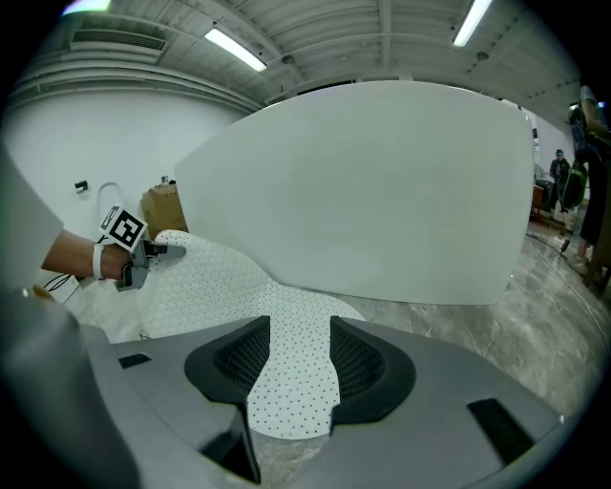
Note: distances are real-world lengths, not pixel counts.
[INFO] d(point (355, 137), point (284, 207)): 24.7 cm
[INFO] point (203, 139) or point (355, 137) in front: point (355, 137)
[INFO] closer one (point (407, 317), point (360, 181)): point (360, 181)
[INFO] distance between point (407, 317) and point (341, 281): 22.7 cm
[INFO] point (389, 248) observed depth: 32.5 cm
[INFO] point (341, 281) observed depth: 41.8 cm
